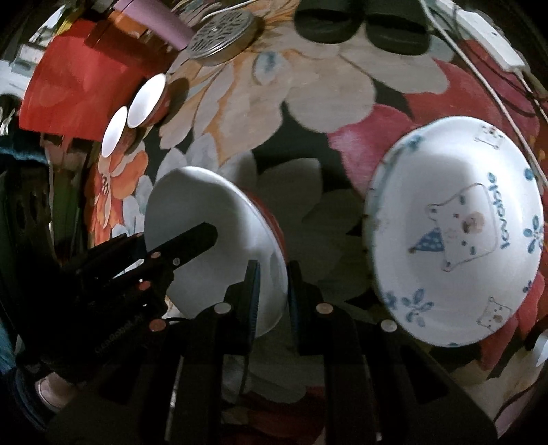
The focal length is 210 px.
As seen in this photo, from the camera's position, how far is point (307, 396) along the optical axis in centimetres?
19.1

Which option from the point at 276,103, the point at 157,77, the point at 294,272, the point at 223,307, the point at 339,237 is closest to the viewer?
the point at 223,307

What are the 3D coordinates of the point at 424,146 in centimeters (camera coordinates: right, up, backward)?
(12.0, 5.6, -12.4)

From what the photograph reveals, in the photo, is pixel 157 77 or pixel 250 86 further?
pixel 157 77

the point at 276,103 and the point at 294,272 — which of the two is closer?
the point at 294,272

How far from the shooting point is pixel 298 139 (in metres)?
0.220

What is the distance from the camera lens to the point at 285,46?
0.235m

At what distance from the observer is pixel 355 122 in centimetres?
19.6

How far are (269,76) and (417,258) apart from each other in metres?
0.277

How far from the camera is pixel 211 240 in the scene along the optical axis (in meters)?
0.142

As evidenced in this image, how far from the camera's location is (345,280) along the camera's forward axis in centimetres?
19.1

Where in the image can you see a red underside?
(268, 214)

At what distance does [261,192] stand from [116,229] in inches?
13.84

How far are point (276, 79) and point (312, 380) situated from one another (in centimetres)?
38.1

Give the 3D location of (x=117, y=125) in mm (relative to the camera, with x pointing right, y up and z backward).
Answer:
(-343, 207, -345)

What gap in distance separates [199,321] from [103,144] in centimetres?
48.8

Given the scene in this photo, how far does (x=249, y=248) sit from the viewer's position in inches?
5.82

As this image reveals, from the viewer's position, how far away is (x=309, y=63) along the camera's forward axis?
21.9cm
